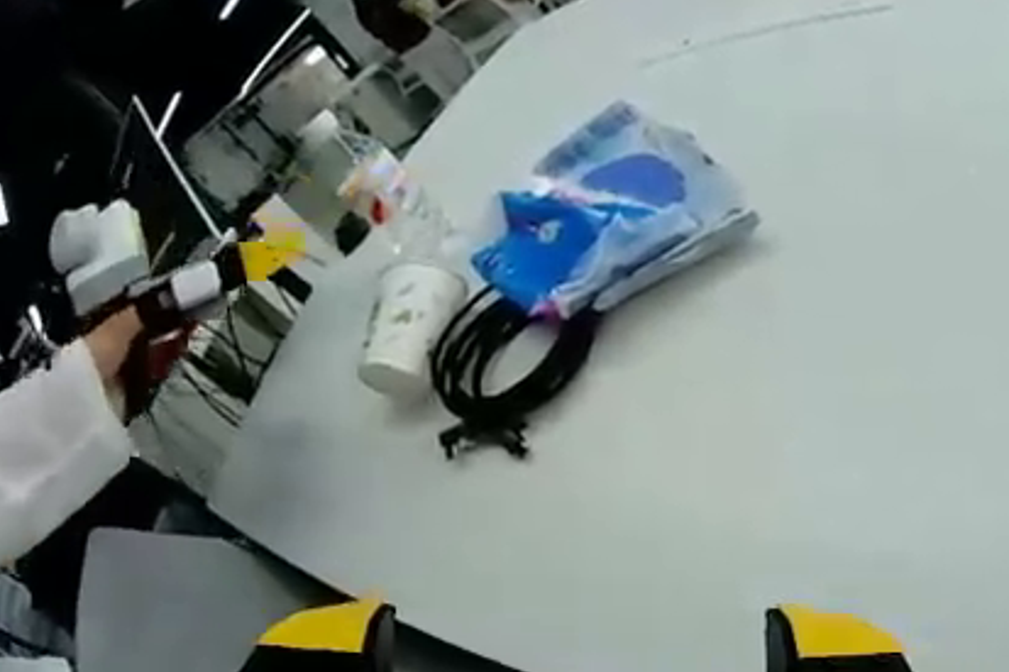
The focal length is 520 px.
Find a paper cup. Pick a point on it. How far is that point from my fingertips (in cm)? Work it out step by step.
Where the fingertips would meet: at (615, 576), depth ~ 12.8 cm
Paper cup: at (418, 296), depth ~ 33.3 cm
Ahead = object depth - fingertip depth = 33.3 - 12.8 = 20.5 cm
Right of the fingertips ~ -11.4 cm
Down from the fingertips ~ -10.2 cm
Distance = sqrt(ahead**2 + right**2 + down**2) = sqrt(20.5**2 + (-11.4)**2 + (-10.2)**2) = 25.6 cm
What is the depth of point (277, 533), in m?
0.367
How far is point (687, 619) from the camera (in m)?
0.178
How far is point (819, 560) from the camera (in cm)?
16.4
